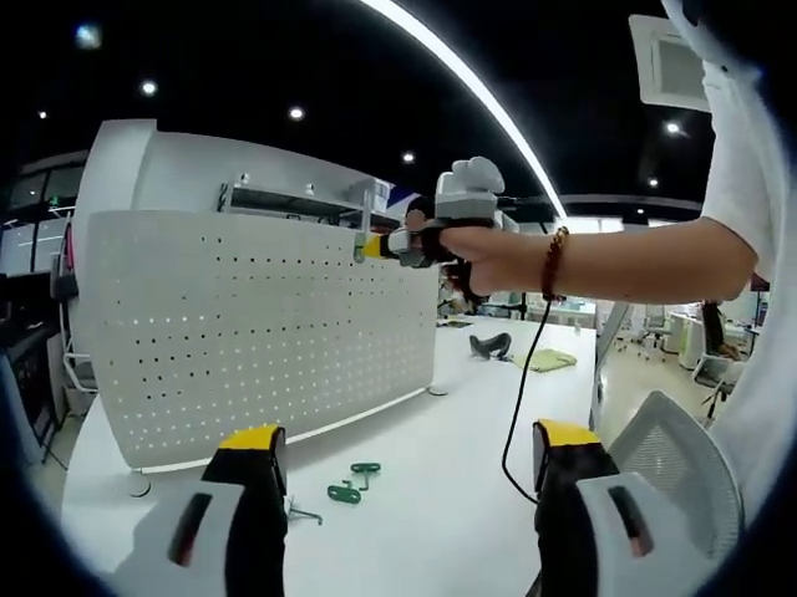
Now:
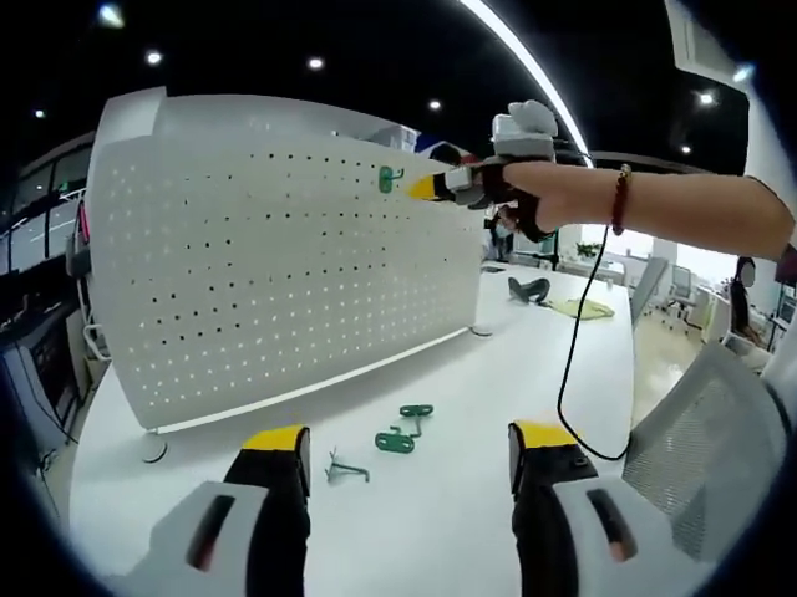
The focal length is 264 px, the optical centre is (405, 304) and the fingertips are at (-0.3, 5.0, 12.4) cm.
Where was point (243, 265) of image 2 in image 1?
[217, 318]
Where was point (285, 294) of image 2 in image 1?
[250, 347]
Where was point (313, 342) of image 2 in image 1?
[274, 391]
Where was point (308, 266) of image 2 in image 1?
[273, 323]
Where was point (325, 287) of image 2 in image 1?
[285, 343]
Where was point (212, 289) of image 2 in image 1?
[186, 338]
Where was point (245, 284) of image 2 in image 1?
[217, 335]
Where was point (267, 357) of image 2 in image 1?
[233, 402]
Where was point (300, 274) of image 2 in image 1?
[265, 329]
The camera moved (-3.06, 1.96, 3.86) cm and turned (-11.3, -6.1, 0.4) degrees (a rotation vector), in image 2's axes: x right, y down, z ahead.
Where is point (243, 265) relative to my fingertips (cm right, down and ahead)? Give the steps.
Match in image 1: (217, 318)
Lens distortion: too large to triangulate
Estimated depth: about 26.9 cm
Right of the camera: about -19.2 cm
Down from the camera: about -4.7 cm
Offset = (right, down, depth) - fingertips = (-19.2, -4.7, 26.9) - (-0.3, 5.0, 12.4) = (-18.9, -9.7, 14.5) cm
Between the fingers? no
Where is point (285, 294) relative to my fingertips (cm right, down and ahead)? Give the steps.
Match in image 1: (250, 347)
Lens distortion: too large to triangulate
Estimated depth: about 31.6 cm
Right of the camera: about -15.4 cm
Down from the camera: about -1.4 cm
Offset = (right, down, depth) - fingertips = (-15.4, -1.4, 31.6) - (-0.3, 5.0, 12.4) = (-15.1, -6.4, 19.2) cm
Between the fingers? no
